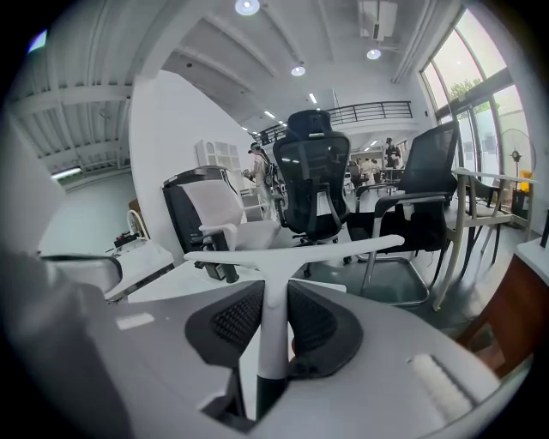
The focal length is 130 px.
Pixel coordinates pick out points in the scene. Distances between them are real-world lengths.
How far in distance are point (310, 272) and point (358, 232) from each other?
1.685 feet

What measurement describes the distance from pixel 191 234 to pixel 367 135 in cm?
605.8

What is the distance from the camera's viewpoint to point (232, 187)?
1418 mm

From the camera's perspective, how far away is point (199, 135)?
7.234 ft

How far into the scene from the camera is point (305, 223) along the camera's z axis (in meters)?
0.87

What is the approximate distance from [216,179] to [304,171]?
0.82 m

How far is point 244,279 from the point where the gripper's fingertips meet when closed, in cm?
34.1

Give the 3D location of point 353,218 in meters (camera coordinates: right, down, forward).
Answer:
(0.530, 0.007, 0.809)

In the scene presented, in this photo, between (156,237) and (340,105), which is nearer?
(156,237)

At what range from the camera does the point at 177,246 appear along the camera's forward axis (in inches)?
46.25

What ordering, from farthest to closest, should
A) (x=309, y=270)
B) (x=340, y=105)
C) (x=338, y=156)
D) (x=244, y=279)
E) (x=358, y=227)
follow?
(x=340, y=105), (x=309, y=270), (x=338, y=156), (x=358, y=227), (x=244, y=279)

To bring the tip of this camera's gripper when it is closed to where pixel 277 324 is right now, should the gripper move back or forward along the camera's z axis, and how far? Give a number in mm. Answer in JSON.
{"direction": "back", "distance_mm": 22}

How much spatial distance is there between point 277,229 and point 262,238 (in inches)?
8.54

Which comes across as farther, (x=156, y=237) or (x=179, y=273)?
(x=156, y=237)

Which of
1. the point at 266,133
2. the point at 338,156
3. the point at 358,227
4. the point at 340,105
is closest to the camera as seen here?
the point at 358,227

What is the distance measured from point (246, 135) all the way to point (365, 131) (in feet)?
14.11

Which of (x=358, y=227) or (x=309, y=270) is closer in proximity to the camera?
(x=358, y=227)

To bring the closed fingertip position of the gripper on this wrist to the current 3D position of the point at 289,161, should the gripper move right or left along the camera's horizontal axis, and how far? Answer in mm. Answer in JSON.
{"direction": "right", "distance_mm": 88}

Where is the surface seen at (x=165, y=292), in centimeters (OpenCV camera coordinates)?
(-40.5, 27.6, 34.3)

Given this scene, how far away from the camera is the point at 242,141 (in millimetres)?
3455

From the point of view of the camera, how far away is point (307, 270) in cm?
94.3

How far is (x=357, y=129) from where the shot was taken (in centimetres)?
380.2

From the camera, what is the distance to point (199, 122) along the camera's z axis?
217.0 cm

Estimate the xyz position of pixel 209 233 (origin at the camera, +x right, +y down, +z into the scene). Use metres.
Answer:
(-0.192, 0.048, 0.347)

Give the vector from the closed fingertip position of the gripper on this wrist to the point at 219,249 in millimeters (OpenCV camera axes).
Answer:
(-166, 46, 259)

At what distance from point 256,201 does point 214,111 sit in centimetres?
254.0

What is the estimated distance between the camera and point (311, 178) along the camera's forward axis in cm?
81.2
